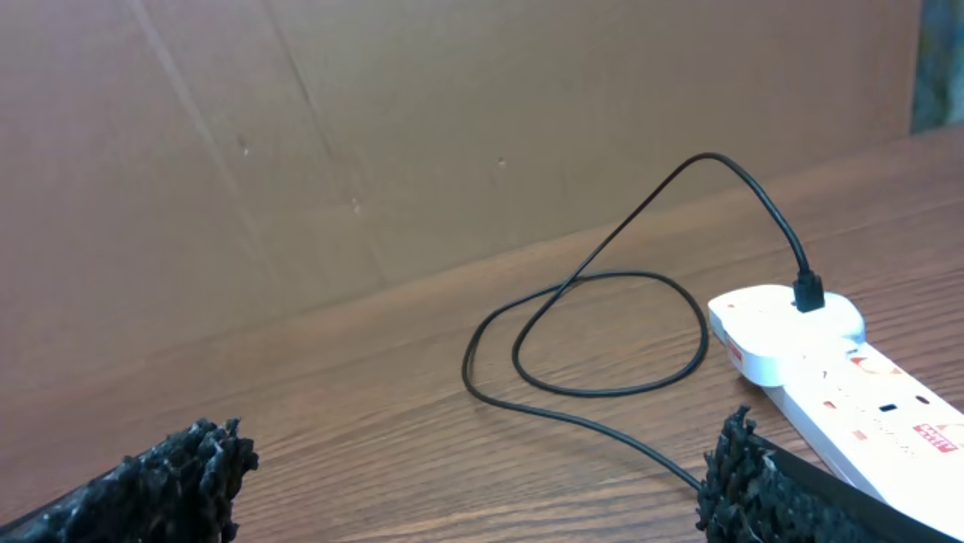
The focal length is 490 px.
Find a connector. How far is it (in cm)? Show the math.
Position in the image: (808, 285)
Opposite edges: (806, 270), (810, 309)
Apparent size = √((810 − 806)² + (309 − 270)²) = 39 px
Real size ≈ 2.3 cm
Depth = focal length × real size ÷ apparent size = 490 × 2.3 ÷ 39 = 28.9 cm
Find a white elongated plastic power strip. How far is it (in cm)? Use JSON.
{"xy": [881, 429], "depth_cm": 24.0}
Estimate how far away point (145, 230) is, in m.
0.629
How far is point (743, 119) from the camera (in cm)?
56.1
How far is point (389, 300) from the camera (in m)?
0.617
